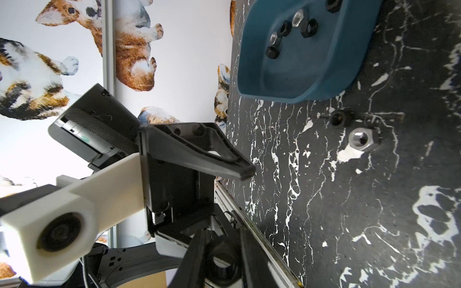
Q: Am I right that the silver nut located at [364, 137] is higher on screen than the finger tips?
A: Yes.
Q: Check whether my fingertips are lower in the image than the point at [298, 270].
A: No.
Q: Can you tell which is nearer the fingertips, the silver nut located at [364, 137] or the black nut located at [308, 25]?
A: My pick is the silver nut.
